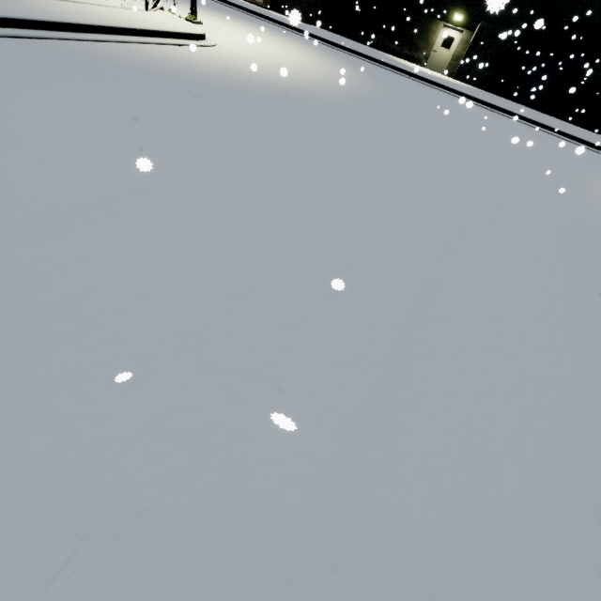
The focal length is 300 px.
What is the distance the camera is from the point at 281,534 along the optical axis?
6.02ft

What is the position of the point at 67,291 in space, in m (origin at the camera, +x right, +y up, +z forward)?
(-2.04, 0.08, 2.63)

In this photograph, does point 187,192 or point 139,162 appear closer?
point 139,162

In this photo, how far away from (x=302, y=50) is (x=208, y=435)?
19.2 meters

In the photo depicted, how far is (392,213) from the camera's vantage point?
516 cm

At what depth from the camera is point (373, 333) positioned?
10.3 feet

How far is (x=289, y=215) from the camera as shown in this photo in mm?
4336

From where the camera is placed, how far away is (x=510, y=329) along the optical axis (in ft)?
12.3

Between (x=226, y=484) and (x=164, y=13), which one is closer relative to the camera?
(x=226, y=484)

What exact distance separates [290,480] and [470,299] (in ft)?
10.7

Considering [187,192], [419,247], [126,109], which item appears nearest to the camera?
[187,192]

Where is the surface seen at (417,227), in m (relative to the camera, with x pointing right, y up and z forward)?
(1.95, 1.21, 5.01)

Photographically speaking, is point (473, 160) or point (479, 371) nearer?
point (479, 371)

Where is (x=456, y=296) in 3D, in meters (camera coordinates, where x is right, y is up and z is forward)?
(2.06, 0.06, 3.96)

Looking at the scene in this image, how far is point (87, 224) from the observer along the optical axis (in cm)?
325

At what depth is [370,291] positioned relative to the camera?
11.8 feet

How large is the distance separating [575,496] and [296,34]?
25.4 m

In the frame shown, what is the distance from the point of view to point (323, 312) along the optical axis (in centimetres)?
320

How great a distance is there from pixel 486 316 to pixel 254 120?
6109mm

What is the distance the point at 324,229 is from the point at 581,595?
4.06 m

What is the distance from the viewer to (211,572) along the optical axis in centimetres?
165

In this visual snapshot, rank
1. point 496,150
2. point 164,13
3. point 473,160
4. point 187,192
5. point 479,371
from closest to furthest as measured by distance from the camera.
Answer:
point 479,371 < point 187,192 < point 473,160 < point 496,150 < point 164,13

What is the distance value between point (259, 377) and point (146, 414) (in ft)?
2.83
